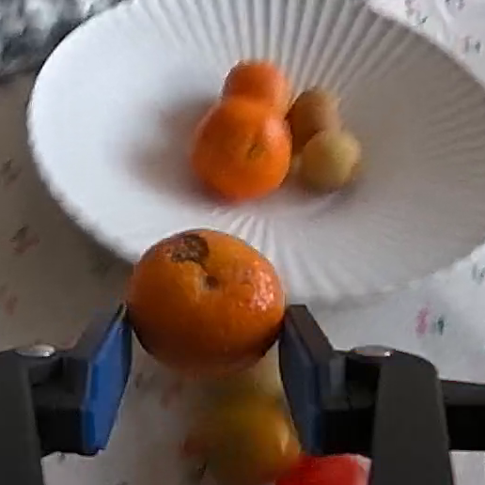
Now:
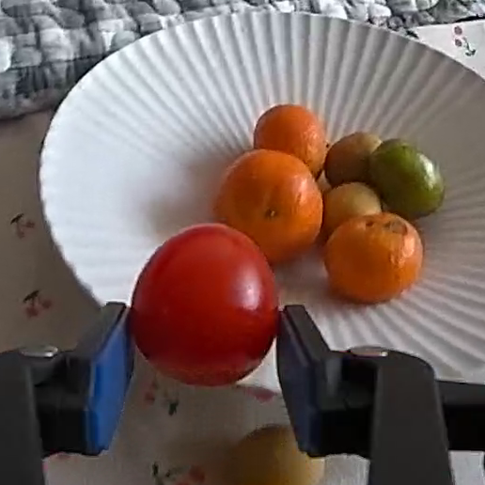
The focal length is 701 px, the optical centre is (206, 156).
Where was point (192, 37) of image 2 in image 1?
[162, 5]
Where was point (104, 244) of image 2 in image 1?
[88, 186]
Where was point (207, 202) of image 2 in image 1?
[179, 149]
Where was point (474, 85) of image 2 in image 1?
[423, 48]
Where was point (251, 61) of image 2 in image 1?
[217, 26]
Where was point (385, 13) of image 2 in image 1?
out of view
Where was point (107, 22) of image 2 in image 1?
out of view
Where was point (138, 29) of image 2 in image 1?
out of view
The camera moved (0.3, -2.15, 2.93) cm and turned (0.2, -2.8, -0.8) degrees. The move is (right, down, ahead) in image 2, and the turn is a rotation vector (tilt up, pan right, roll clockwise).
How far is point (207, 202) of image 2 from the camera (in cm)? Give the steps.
In image 1: (179, 149)
Lens distortion: small
Without the rotation = (179, 149) rotated by (-0.2, 2.8, 0.8) degrees = (213, 151)
Shift in y = 151 − 202 = -51 px
Pixels from centre = 151 − 156 = -5 px
Depth = (focal length × move down − pixels from centre × move ahead) ÷ shift = (701 × (-2.15) − (-5) × 2.93) ÷ (-51) = (-1507.15 − (-14.65)) ÷ (-51) = -1492.5 ÷ (-51) = 29.3 cm
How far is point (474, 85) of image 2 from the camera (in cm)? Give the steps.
In image 1: (423, 48)
Lens distortion: too large to triangulate
Depth ≈ 32.0 cm
